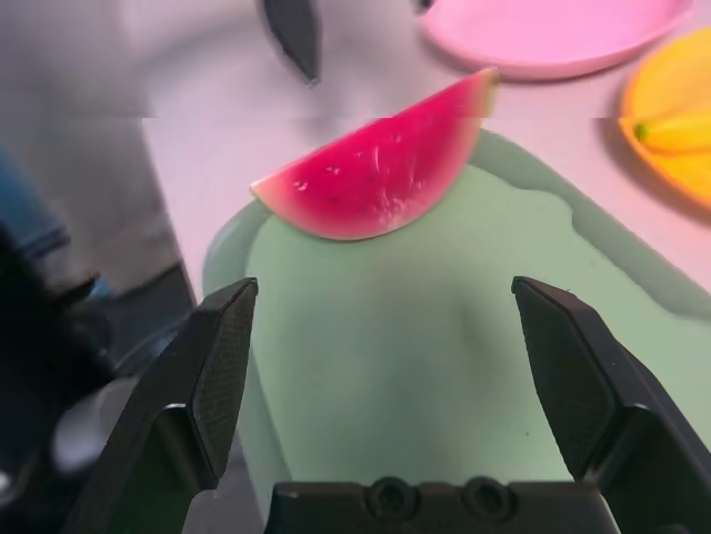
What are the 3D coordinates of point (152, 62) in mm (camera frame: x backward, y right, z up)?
(-485, -220, 228)

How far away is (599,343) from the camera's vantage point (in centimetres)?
9.0

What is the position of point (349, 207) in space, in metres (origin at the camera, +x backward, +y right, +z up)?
(-0.249, 0.000, 0.034)

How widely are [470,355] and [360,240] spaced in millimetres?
97

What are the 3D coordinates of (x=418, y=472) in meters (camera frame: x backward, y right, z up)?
(-0.183, 0.029, -0.087)

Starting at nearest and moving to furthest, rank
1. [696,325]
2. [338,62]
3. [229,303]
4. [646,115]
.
[229,303] < [696,325] < [646,115] < [338,62]

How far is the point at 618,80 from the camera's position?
11.85 inches

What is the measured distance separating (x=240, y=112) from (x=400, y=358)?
27.6 cm

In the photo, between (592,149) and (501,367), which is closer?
(501,367)

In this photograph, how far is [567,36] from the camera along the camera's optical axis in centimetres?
33.8

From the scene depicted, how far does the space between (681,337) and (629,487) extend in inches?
5.74

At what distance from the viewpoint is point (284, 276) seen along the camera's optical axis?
264 millimetres

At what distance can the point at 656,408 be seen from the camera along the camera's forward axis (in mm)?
74

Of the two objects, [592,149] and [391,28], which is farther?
[391,28]

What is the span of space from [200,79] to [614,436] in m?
0.47

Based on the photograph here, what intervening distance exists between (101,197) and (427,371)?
1198mm

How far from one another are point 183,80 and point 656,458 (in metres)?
0.49

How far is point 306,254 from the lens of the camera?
0.887 ft

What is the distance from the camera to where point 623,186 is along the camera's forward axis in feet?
0.81

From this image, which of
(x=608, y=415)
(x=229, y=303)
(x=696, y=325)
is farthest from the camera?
(x=696, y=325)

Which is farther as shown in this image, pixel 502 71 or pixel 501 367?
pixel 502 71

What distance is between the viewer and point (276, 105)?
0.38 m

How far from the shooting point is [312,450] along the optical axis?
0.20 metres
